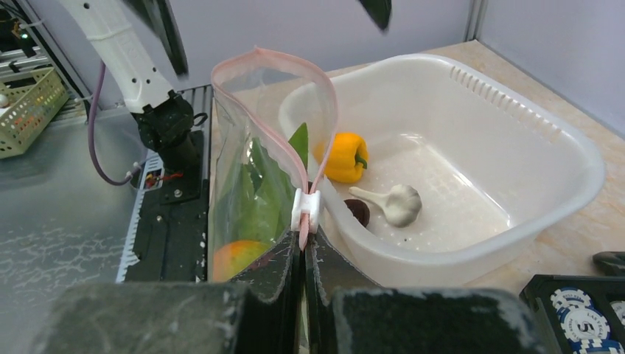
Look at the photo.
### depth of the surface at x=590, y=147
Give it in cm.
Roughly 32.6 cm from the viewpoint.

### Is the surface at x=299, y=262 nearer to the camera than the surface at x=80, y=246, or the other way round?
The surface at x=299, y=262 sits closer.

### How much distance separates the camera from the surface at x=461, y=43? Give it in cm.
It's 83.6 cm away.

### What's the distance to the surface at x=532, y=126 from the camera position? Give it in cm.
Close to 38.0 cm.

